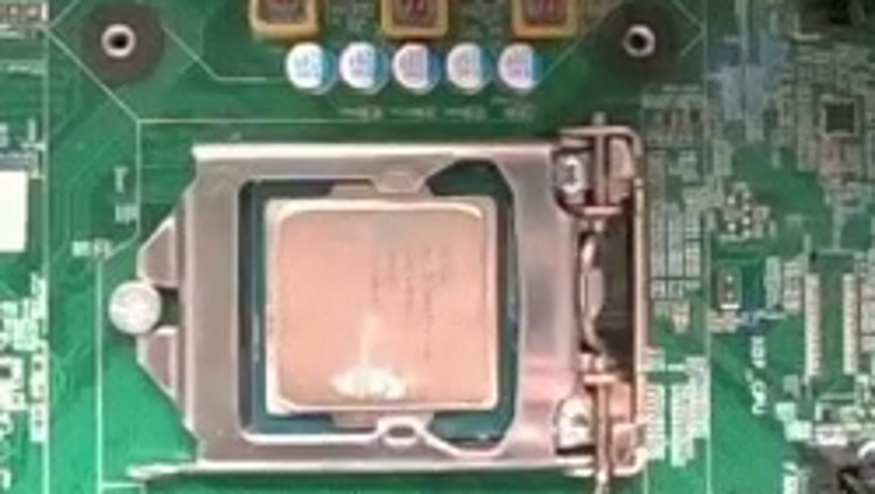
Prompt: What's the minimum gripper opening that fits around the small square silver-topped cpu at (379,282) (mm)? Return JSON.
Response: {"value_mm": 32}

